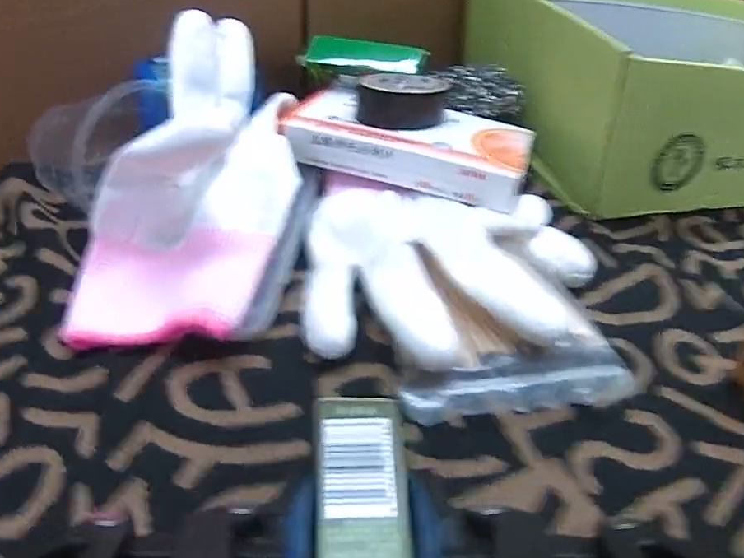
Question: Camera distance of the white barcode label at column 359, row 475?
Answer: Around 5 inches.

